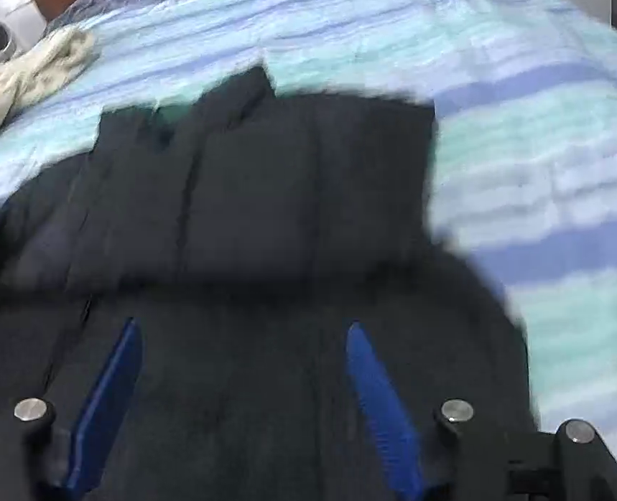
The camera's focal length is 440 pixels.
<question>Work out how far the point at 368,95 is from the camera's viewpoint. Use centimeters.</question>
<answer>Depth: 36.6 centimeters.</answer>
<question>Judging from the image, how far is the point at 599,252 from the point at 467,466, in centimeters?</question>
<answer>It's about 25.3 centimeters.</answer>
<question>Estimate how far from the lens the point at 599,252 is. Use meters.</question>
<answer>It's about 0.246 meters away.</answer>
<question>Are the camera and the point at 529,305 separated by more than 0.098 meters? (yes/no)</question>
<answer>yes</answer>
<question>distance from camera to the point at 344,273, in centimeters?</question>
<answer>I'd estimate 24.7 centimeters.</answer>
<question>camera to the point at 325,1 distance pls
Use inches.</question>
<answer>Its depth is about 28.7 inches.</answer>
